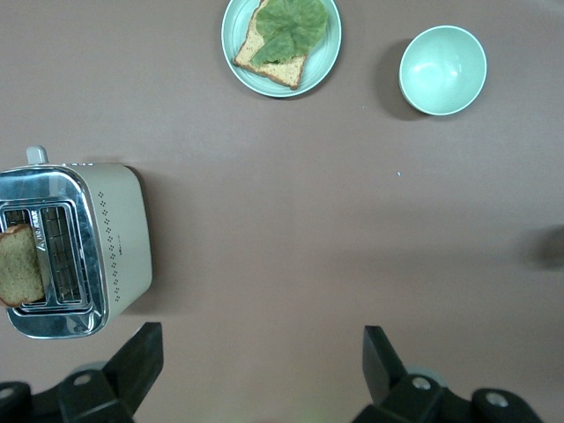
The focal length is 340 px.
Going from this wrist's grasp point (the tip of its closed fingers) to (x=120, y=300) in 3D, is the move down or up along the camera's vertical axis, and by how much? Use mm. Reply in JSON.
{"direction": "down", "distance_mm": 69}

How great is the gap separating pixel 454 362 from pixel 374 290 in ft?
0.72

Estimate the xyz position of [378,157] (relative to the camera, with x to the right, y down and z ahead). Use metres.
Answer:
(0.167, -0.104, 0.609)

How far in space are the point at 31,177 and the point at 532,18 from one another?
0.81 metres

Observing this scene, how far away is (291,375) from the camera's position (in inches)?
26.89

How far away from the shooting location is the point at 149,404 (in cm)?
70.6

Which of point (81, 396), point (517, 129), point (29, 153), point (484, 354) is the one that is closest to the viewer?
point (81, 396)

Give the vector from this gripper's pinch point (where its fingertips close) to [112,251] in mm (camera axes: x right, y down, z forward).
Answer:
(-245, -9, 339)

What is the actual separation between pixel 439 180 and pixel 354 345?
1.153 feet

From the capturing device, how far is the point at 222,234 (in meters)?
0.64

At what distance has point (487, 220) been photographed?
619 millimetres

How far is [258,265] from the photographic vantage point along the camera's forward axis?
2.129 ft

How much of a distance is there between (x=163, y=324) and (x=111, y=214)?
276 millimetres

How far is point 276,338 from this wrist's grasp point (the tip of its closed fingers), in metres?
0.54

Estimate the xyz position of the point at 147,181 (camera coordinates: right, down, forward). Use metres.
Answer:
(-0.254, -0.062, 0.631)

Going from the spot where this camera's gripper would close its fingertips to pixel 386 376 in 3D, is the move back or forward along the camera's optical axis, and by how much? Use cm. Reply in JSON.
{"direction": "back", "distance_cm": 4.9}

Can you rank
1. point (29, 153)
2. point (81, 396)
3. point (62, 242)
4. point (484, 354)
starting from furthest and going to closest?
point (484, 354)
point (29, 153)
point (62, 242)
point (81, 396)

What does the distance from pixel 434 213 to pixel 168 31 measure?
571 millimetres

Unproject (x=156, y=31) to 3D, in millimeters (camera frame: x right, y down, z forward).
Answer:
(-223, -320, 589)

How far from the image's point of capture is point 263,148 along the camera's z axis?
61.4 centimetres

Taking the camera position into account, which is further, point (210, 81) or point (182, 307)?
point (182, 307)

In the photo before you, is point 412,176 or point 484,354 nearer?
point 412,176

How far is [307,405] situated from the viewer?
69.3 cm

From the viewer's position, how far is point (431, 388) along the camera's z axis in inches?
4.00

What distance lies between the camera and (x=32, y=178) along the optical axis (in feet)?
1.49

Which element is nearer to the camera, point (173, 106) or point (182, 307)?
point (173, 106)

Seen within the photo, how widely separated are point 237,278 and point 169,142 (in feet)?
0.93
